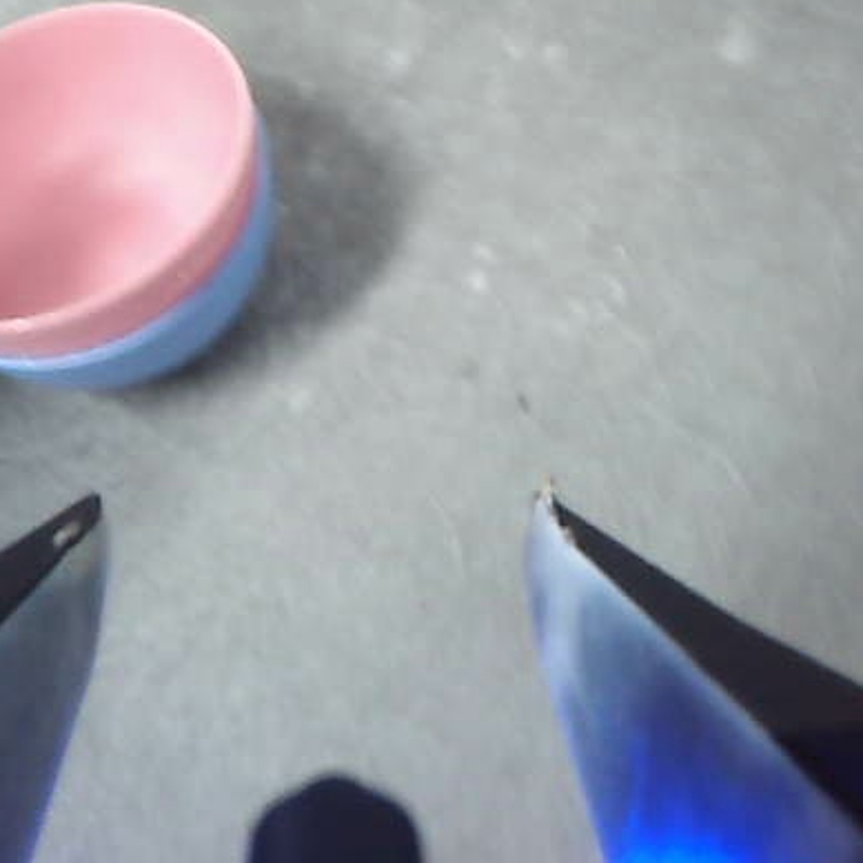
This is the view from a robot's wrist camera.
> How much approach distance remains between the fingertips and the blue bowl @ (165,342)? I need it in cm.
approximately 18.8 cm
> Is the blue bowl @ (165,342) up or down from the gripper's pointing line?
down
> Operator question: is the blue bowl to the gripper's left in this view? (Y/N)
Y
